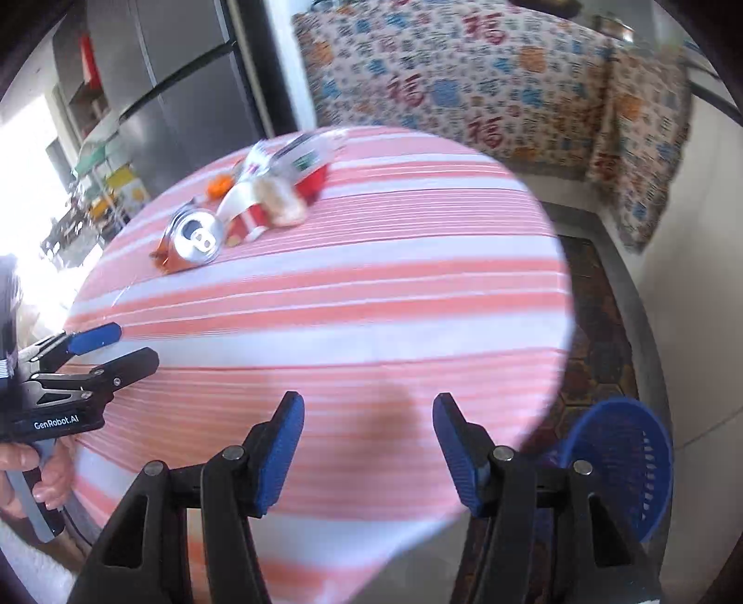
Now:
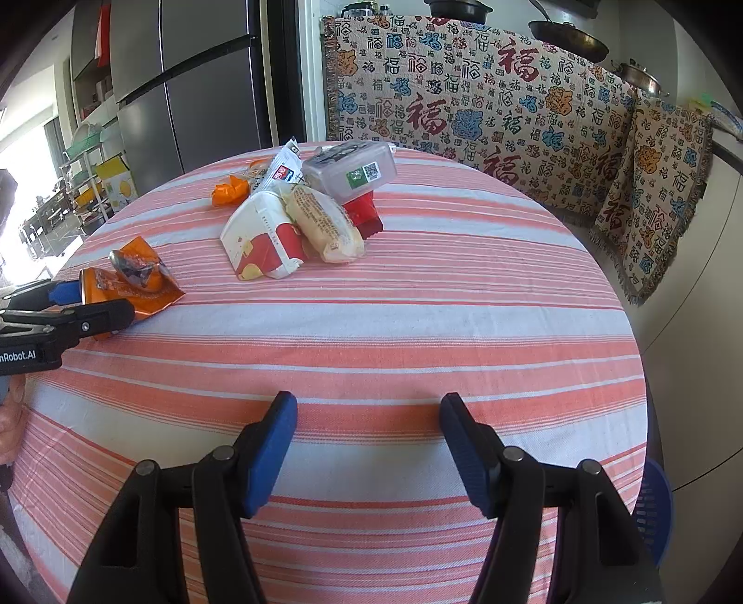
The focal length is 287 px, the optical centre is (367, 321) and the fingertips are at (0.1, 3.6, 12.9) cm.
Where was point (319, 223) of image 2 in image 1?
[275, 201]
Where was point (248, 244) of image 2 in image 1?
[229, 224]
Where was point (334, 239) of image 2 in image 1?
[285, 210]
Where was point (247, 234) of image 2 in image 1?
[228, 217]
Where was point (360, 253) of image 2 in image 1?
[303, 216]
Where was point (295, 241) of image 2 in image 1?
[261, 216]
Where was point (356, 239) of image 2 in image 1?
[300, 207]
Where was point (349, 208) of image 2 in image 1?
[300, 186]
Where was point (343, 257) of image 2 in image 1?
[291, 223]
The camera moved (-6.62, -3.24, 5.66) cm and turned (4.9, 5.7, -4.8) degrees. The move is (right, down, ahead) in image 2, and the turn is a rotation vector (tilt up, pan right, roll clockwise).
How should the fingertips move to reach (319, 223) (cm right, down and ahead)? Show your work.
Same point in image 1: (275, 201)
Lens distortion: too large to triangulate
Depth by eye ≈ 16.9 cm
Right of the camera ≈ -3.0 cm
Down from the camera ≈ -6.1 cm
From the fingertips = (right, down, depth) - fingertips = (-3.0, -6.1, 16.9) - (0.1, 3.6, 12.9) = (-3.1, -9.7, 4.0) cm
Between the fingers? no
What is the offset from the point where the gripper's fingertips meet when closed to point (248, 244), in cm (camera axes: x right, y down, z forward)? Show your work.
Same point in image 1: (229, 224)
Lens distortion: too large to triangulate
Depth by eye ≈ 17.6 cm
Right of the camera ≈ -8.0 cm
Down from the camera ≈ -5.2 cm
From the fingertips = (right, down, depth) - fingertips = (-8.0, -5.2, 17.6) - (0.1, 3.6, 12.9) = (-8.1, -8.8, 4.7) cm
Between the fingers? no
